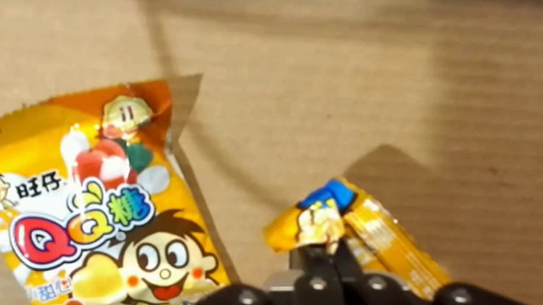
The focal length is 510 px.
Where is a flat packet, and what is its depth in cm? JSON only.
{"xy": [88, 221], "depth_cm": 20.3}
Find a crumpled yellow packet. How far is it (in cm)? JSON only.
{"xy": [366, 224], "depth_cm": 16.2}
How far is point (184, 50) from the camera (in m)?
0.211
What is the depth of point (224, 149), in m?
0.220
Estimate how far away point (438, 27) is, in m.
0.212
